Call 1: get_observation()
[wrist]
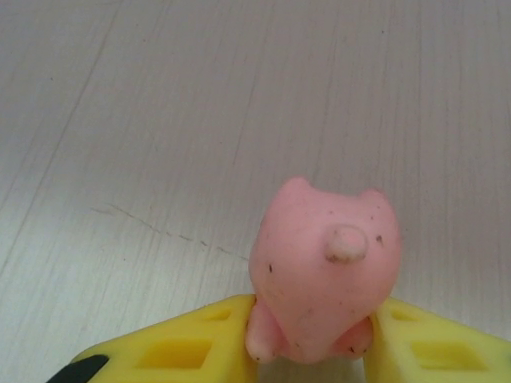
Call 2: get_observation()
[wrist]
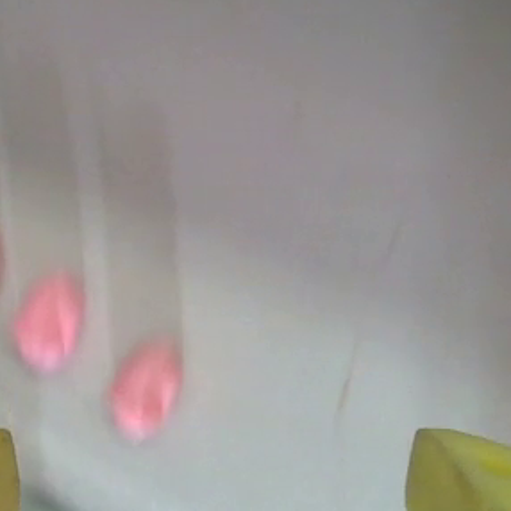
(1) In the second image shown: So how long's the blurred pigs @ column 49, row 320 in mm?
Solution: 49
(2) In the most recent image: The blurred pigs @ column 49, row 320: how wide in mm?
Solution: 32
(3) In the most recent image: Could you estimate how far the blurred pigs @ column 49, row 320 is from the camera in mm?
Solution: 351
